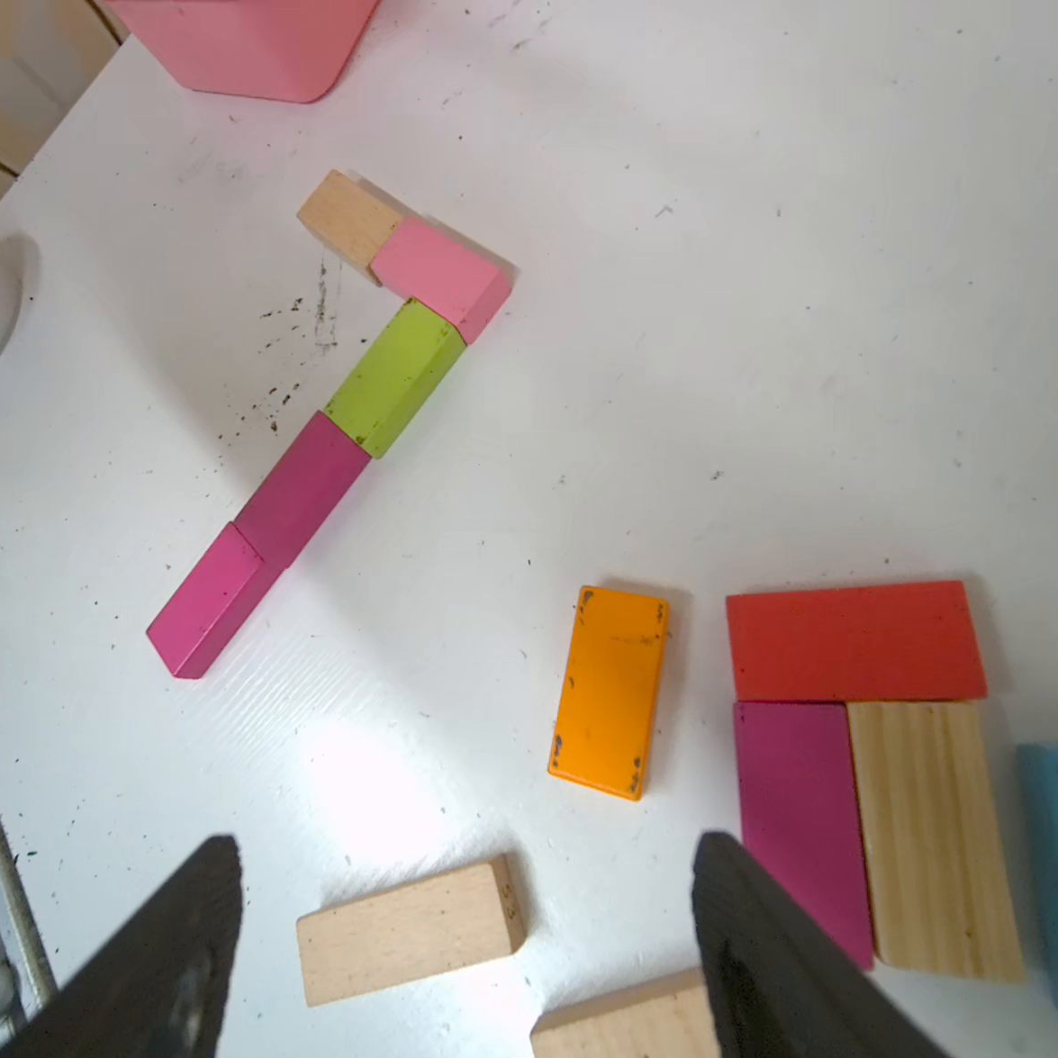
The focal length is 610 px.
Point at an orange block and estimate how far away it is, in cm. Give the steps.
Pixel: (602, 733)
Opposite edges: (565, 685), (657, 701)
Size in pixels = √((657 - 565)² + (701 - 685)²) = 93 px
Actual size ≈ 2.8 cm
Distance from the camera = focal length × actual size / size in pixels = 610 × 2.8 / 93 = 18.4 cm
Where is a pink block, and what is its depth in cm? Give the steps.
Pixel: (422, 264)
Opposite edges: (423, 303), (463, 245)
Size in pixels = √((463 - 423)² + (303 - 245)²) = 70 px
Actual size ≈ 2.8 cm
Distance from the camera = focal length × actual size / size in pixels = 610 × 2.8 / 70 = 24.4 cm
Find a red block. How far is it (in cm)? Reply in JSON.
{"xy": [885, 643], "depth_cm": 16.6}
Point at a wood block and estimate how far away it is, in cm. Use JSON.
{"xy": [440, 925], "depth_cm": 19.0}
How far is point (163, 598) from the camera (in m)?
0.28
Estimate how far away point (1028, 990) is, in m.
0.15
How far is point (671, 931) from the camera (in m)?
0.18
